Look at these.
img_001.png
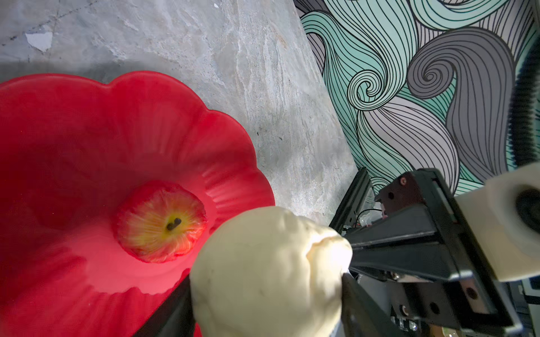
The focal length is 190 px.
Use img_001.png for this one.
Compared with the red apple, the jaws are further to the right in the image.
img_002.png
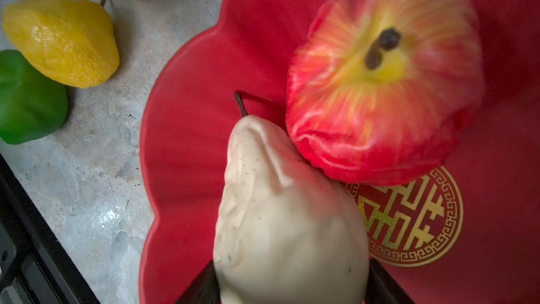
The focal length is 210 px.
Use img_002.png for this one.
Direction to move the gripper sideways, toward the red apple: right.
